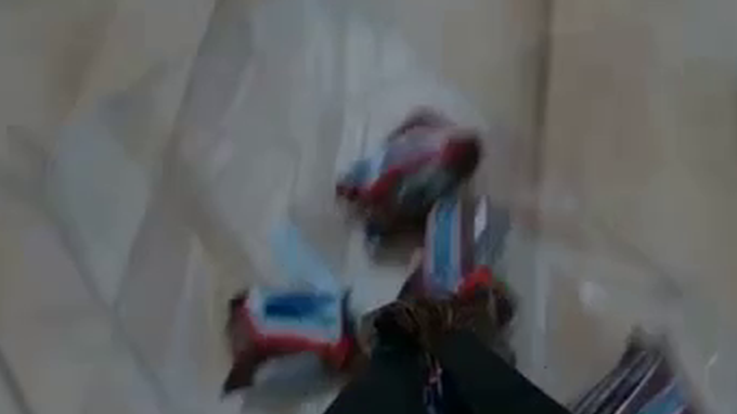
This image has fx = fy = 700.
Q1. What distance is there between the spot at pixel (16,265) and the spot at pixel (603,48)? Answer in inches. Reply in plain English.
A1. A straight line from the spot at pixel (16,265) to the spot at pixel (603,48) would be 9.0 inches long.

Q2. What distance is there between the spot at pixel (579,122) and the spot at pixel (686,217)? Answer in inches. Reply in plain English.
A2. A straight line from the spot at pixel (579,122) to the spot at pixel (686,217) would be 1.9 inches long.

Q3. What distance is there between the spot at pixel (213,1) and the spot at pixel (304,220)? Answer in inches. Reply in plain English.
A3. A straight line from the spot at pixel (213,1) to the spot at pixel (304,220) would be 4.6 inches long.

